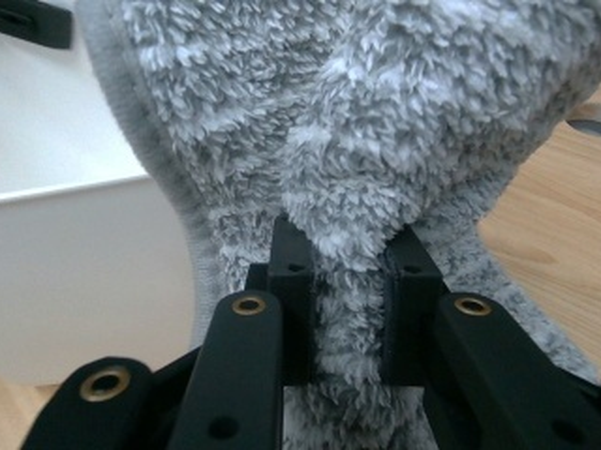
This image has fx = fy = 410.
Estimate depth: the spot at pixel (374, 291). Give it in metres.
approximately 0.086 m
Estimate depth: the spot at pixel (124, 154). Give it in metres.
approximately 0.326 m
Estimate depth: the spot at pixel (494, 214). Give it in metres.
approximately 0.283 m
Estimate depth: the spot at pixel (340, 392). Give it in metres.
approximately 0.085 m
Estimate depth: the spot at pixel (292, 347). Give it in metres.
approximately 0.080 m
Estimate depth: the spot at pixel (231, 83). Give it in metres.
approximately 0.084 m
